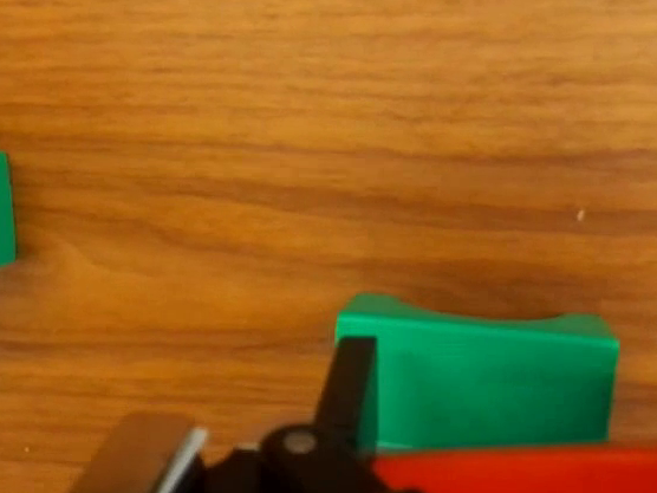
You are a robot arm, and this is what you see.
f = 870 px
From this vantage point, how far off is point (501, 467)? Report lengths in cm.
That's 14.0cm.

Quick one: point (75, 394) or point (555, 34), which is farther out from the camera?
Looks like point (75, 394).

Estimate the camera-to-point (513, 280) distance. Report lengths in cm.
Roughly 21.4cm.

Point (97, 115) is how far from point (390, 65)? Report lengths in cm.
It comes to 7.7cm.

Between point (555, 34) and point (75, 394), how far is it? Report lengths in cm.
My estimate is 15.7cm.

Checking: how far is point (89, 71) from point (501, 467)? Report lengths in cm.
Looks like 15.0cm.

